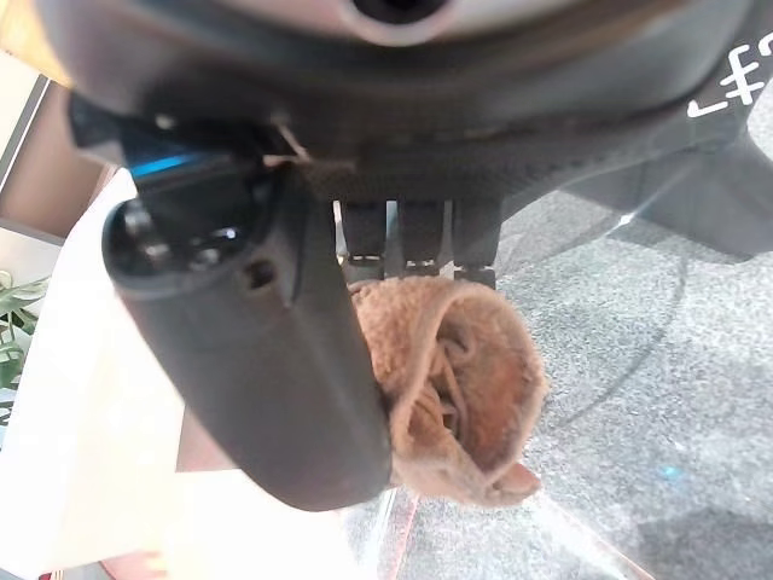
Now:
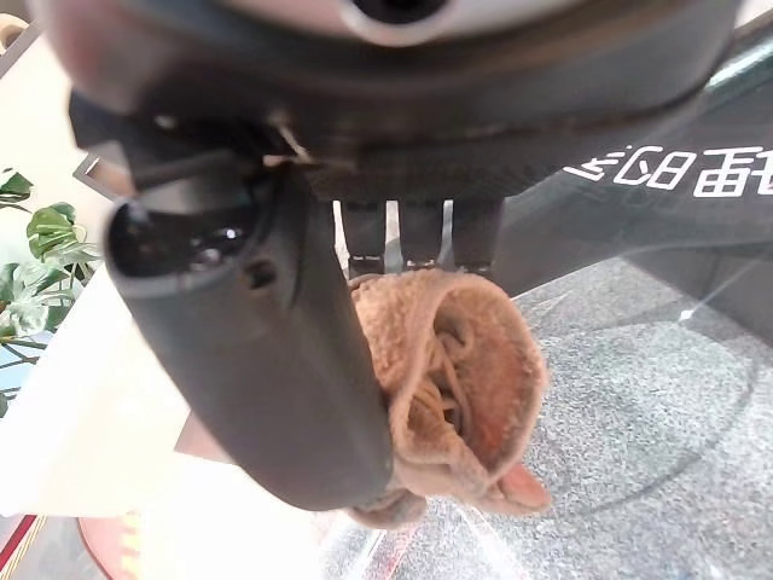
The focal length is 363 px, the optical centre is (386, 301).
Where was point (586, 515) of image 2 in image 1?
[564, 425]
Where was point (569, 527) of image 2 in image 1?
[552, 439]
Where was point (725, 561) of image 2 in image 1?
[685, 435]
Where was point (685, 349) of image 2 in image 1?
[622, 260]
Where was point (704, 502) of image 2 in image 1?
[660, 389]
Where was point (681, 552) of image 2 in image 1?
[649, 437]
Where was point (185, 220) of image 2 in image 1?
on the gripper
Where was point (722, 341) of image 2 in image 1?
[653, 245]
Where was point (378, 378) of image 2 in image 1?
moved
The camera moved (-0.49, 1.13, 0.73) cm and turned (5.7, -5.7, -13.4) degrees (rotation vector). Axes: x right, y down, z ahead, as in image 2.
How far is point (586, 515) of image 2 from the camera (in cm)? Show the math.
In image 1: (564, 425)
Lens distortion: small
Without the rotation = (564, 425) rotated by (-5.7, 5.7, 13.4) degrees = (578, 522)
Shift in x = 578 - 586 = -8 px, too small to triangulate
Depth by eye ≈ 39.8 cm
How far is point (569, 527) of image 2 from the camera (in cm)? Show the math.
In image 1: (552, 439)
Lens distortion: small
Without the rotation = (552, 439) rotated by (-5.7, 5.7, 13.4) degrees = (562, 534)
Shift in x = 562 - 569 = -7 px, too small to triangulate
Depth by eye ≈ 40.2 cm
